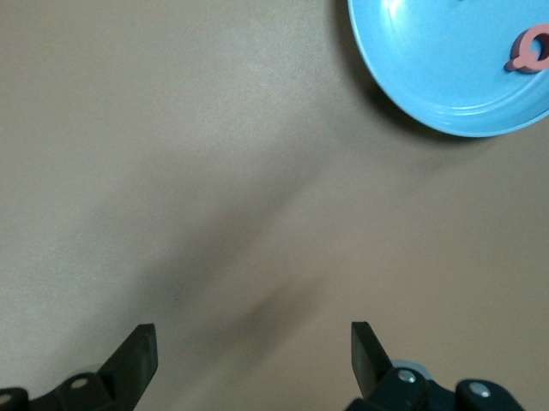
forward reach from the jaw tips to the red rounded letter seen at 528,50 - 9.2 centimeters
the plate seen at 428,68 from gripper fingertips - 21.5 centimeters
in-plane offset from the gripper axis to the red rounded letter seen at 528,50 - 19.5 centimeters to the right, 16.4 centimeters up
